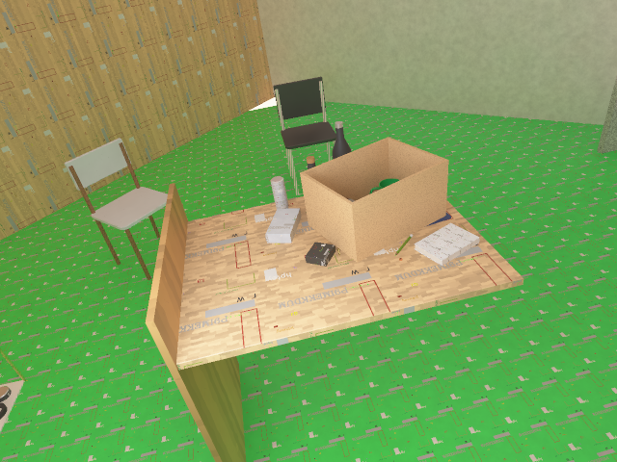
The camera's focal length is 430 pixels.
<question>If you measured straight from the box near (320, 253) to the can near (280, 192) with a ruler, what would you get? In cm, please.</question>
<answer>38 cm</answer>
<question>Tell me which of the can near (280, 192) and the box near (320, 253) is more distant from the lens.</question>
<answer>the can</answer>
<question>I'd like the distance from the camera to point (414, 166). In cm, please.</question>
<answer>155 cm</answer>
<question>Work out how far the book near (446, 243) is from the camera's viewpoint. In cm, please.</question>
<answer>136 cm</answer>
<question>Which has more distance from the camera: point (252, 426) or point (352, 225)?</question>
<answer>point (252, 426)</answer>
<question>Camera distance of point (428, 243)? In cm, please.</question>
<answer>138 cm</answer>
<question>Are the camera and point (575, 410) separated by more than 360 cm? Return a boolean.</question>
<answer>false</answer>
